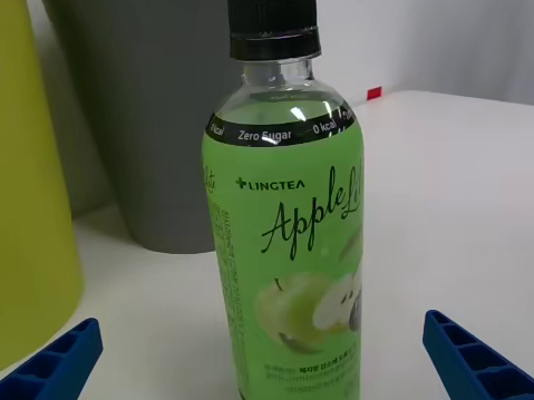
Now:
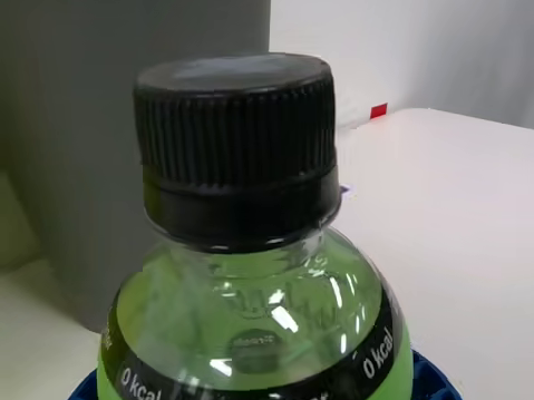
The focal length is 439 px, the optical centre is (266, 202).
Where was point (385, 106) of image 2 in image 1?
[379, 89]
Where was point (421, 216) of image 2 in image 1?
[410, 166]
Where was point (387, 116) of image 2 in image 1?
[381, 97]
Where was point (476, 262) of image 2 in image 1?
[453, 192]
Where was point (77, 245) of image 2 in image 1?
[146, 174]
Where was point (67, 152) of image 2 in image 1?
[144, 97]
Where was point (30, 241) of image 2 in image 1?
[91, 195]
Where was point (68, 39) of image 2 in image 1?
[151, 13]
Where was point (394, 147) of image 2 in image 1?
[387, 120]
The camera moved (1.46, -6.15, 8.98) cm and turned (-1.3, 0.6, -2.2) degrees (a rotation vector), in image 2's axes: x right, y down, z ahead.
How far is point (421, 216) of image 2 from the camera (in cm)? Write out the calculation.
Same point in image 1: (410, 166)
Lens distortion: small
With the camera's turn undone = (410, 166) rotated by (1.3, -0.6, 2.2) degrees = (407, 162)
Shift in y = 162 − 216 = -54 px
Pixels from centre = 162 − 202 = -40 px
Depth = (focal length × move down − pixels from centre × move ahead) / shift = (439 × (-6.15) − (-40) × 8.98) / (-54) = (-2699.85 − (-359.2)) / (-54) = -2340.65 / (-54) = 43.3 cm
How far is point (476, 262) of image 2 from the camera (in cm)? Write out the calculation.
Same point in image 1: (453, 192)
Lens distortion: small
With the camera's turn undone = (453, 192) rotated by (1.3, -0.6, 2.2) degrees = (448, 189)
Shift in y = 189 − 262 = -73 px
Pixels from centre = 189 − 202 = -13 px
Depth = (focal length × move down − pixels from centre × move ahead) / shift = (439 × (-6.15) − (-13) × 8.98) / (-73) = (-2699.85 − (-116.74)) / (-73) = -2583.11 / (-73) = 35.4 cm
